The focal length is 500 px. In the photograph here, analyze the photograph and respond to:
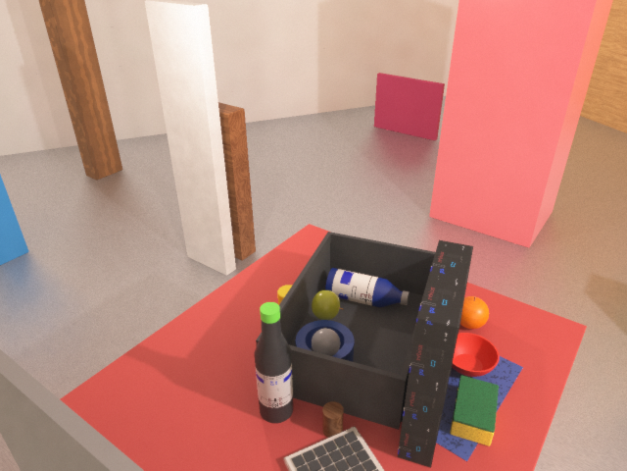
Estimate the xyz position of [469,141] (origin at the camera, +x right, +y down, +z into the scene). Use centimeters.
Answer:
(78.2, -46.7, 247.1)

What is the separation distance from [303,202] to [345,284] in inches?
74.81

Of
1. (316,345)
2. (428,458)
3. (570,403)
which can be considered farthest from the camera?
(570,403)

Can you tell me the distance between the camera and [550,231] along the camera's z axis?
2.674 meters

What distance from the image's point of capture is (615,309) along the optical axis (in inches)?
83.71

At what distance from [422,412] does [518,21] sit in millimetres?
1952

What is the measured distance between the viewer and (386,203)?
2946 mm

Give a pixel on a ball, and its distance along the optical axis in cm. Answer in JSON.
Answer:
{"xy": [325, 341], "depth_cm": 88.2}

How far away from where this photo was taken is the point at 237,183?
88.15 inches

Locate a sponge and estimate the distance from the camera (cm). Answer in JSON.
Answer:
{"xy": [475, 410], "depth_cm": 82.1}

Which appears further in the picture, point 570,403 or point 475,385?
point 570,403

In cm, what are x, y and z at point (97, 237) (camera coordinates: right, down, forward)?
(-114.4, 1.3, 263.6)

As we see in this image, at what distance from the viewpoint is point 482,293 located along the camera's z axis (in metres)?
1.147

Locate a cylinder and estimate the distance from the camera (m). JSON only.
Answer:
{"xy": [332, 419], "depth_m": 0.800}

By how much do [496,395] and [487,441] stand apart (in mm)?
79

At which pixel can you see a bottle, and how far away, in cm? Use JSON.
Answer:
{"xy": [364, 288], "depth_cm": 107.6}

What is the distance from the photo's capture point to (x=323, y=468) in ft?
2.513

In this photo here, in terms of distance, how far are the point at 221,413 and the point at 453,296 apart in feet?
1.517

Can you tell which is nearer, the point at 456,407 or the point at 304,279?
the point at 456,407

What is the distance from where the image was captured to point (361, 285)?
1.080 m

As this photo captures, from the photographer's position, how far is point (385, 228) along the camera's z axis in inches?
106.60
